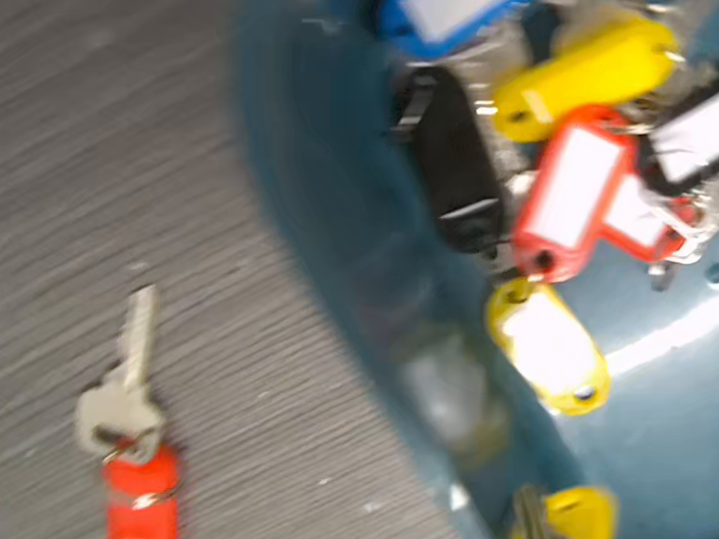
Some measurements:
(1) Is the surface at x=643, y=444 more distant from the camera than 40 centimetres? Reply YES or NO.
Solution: NO.
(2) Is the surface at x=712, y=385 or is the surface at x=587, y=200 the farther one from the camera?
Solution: The surface at x=712, y=385.
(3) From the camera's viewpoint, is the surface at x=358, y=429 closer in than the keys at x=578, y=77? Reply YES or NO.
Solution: NO.
